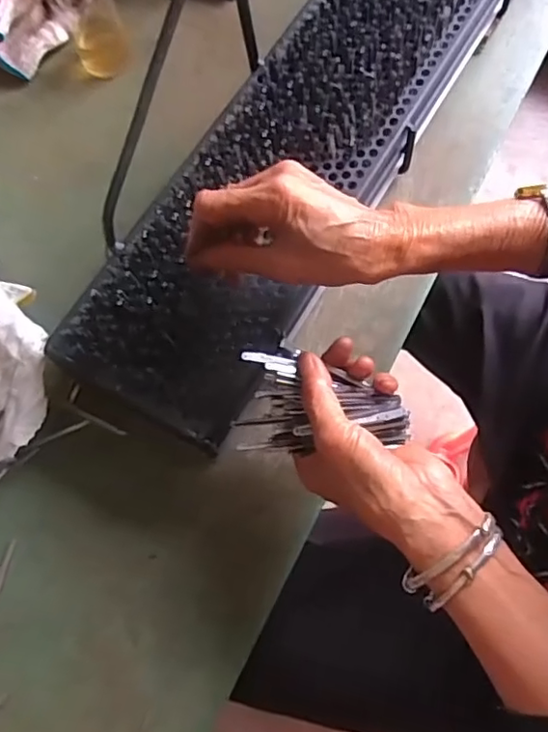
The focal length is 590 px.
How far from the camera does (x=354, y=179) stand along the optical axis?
45.3 centimetres

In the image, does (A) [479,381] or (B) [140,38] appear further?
(B) [140,38]

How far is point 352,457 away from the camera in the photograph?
332 millimetres

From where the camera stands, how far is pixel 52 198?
0.566m

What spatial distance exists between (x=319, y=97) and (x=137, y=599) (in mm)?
407

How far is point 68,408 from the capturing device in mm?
488

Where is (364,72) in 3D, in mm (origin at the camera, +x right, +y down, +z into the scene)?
(76, -243, 471)

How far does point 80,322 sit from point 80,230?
15.0 cm

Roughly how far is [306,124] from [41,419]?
30.9 cm

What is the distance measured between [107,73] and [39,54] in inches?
3.06

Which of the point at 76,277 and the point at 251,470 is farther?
the point at 76,277

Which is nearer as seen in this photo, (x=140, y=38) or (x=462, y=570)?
(x=462, y=570)

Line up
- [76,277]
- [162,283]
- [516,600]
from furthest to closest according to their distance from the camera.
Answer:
[76,277] > [162,283] > [516,600]

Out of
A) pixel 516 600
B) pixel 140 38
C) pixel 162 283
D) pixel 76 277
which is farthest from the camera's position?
pixel 140 38

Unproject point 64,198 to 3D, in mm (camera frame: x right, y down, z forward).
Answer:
(-195, -160, 566)

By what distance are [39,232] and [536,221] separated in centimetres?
42.9

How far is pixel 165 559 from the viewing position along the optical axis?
0.448 m

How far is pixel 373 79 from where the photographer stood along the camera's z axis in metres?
0.465

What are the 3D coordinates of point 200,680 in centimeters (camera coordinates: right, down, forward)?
(-4.9, 21.5, 41.9)

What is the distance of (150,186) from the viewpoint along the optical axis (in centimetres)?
57.0

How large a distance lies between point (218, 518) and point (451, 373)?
264 mm

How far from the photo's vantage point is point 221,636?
1.392ft

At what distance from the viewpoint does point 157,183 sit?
56.9 centimetres
